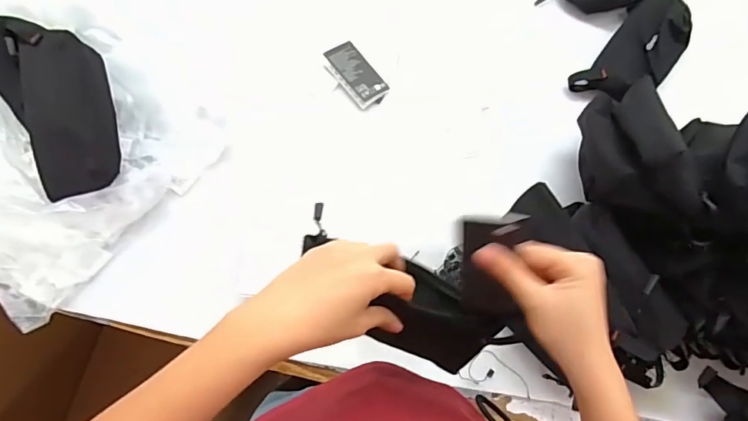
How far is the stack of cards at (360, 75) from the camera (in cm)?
63.7
